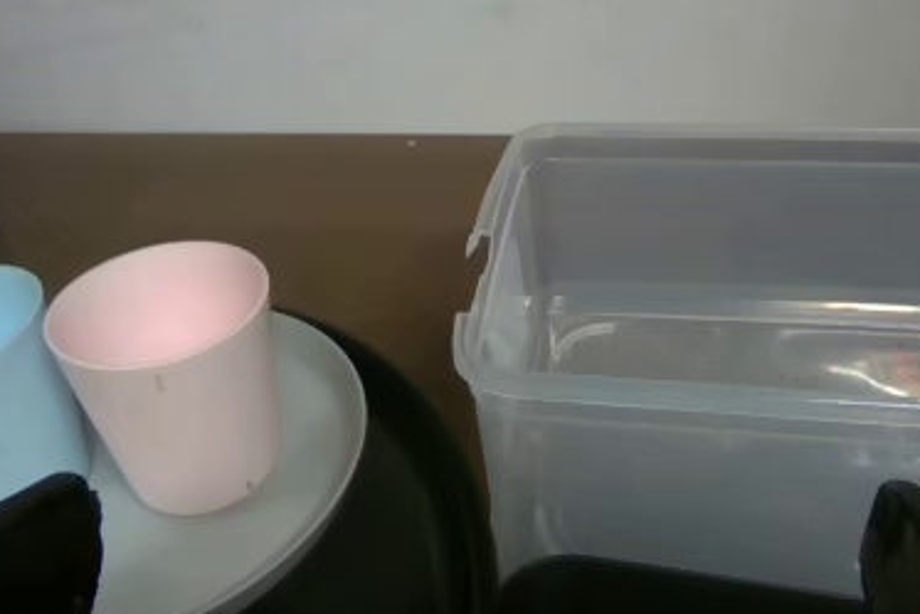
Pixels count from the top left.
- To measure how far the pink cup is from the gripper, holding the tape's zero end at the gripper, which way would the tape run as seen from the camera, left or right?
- left
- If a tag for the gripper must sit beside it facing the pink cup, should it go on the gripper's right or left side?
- left
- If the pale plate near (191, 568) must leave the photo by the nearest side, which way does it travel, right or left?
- left
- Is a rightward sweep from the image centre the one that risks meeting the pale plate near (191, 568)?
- no
